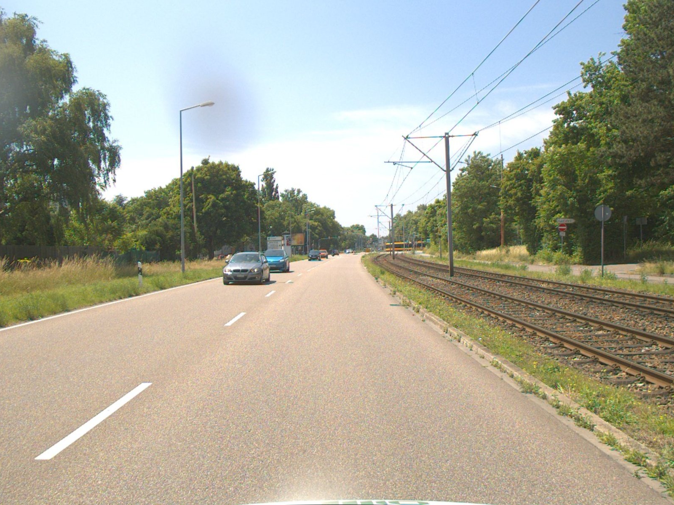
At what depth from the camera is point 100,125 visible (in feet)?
130

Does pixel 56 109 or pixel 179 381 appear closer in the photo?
pixel 179 381

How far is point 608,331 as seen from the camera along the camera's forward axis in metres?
12.3

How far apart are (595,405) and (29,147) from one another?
4227cm

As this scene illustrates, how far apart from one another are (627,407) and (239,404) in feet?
11.9

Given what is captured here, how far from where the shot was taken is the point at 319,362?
9.11m

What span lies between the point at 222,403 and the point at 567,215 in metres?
48.8

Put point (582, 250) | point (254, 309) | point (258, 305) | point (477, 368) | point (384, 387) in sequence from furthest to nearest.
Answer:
point (582, 250), point (258, 305), point (254, 309), point (477, 368), point (384, 387)

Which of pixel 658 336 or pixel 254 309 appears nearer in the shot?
pixel 658 336

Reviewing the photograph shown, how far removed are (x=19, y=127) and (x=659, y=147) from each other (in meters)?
33.6

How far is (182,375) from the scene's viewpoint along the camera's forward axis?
822 centimetres

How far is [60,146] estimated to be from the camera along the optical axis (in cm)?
3504

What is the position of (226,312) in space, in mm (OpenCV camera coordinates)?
(-2673, 1385, 16521)

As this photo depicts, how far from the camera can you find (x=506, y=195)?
62872 millimetres

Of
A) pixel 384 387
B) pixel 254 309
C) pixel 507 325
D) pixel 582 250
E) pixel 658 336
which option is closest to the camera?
pixel 384 387

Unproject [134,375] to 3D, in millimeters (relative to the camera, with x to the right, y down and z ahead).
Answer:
(-2445, 1412, 8230)

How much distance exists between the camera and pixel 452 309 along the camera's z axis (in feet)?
53.1

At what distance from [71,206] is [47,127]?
10983 millimetres

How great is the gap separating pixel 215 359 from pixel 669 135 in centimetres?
3496

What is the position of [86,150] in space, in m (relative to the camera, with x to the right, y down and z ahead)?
(-13.55, -5.26, 36.85)

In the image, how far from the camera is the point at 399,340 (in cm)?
1149

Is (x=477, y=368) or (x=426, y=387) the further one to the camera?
(x=477, y=368)

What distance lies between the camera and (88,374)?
8266mm
